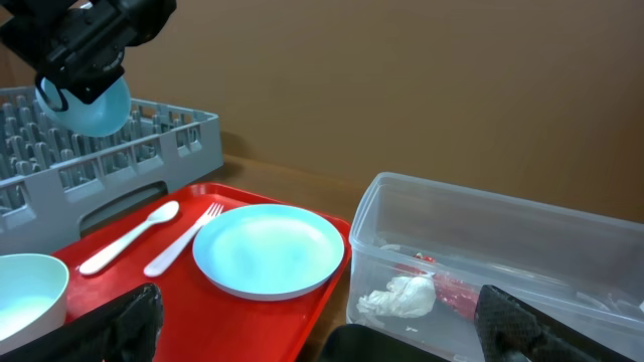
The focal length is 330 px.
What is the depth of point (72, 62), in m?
0.282
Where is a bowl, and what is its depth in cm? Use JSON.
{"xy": [34, 275], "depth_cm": 30.3}
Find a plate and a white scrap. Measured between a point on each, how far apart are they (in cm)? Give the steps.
Plate: pixel (269, 246), depth ≈ 42.4 cm
White scrap: pixel (406, 302), depth ≈ 28.0 cm
Offset across the image ≈ 14.1 cm
Depth offset = 42.4 - 28.0 = 14.4 cm
Straight-line distance = √(offset across the image² + depth offset²) = √(14.1² + 14.4²) = 20.2 cm
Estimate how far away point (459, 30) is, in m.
0.492
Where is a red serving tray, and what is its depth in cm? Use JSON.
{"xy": [222, 327], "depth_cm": 30.8}
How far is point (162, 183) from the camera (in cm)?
52.5
